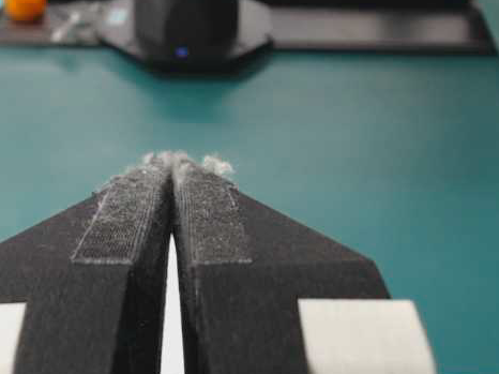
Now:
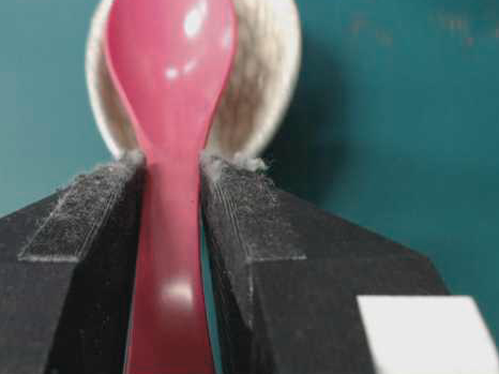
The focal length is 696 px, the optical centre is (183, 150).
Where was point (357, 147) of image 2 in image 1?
out of view
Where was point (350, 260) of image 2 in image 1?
on the gripper
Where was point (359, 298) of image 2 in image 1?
on the gripper
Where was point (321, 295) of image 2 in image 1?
on the gripper
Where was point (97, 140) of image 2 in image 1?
out of view
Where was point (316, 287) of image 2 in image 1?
on the gripper
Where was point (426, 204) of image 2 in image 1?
out of view
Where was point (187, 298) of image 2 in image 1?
out of view
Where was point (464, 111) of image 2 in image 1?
out of view
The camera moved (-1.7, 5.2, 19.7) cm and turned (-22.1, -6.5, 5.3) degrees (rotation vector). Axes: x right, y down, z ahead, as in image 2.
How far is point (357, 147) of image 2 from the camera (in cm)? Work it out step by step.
In image 1: out of view, so can't triangulate
Estimated depth: about 21.0 cm
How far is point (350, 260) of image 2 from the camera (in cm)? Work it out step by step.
In image 1: it moves with the camera, so can't triangulate
Estimated depth: about 8.9 cm
